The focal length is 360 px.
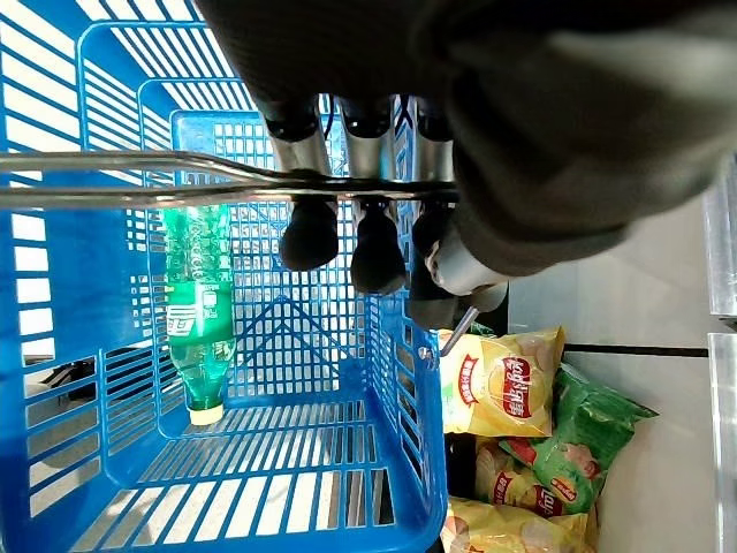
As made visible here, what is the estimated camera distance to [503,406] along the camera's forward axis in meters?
0.503

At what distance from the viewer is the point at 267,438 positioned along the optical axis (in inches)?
13.40

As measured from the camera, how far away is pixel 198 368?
0.304 meters

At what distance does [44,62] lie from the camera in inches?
9.02

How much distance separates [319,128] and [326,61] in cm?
4.5

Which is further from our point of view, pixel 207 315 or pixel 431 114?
pixel 207 315

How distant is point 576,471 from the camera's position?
45.0 centimetres

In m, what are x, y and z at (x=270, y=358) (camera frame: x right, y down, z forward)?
(-0.122, 0.071, 0.414)

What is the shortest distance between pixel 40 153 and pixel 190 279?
206mm

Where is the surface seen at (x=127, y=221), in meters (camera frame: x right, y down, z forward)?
(-0.201, -0.061, 0.292)

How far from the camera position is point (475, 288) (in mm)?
106

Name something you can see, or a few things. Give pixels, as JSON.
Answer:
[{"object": "green bottle", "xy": [197, 307]}, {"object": "wire handle", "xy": [139, 160]}]

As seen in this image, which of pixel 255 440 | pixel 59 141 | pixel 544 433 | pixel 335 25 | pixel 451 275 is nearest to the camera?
pixel 335 25

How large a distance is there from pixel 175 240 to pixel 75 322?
3.53 inches

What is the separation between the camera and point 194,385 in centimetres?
31.0

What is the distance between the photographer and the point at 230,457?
1.019 ft

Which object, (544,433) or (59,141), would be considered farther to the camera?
(544,433)

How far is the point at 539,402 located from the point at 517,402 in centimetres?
2.7
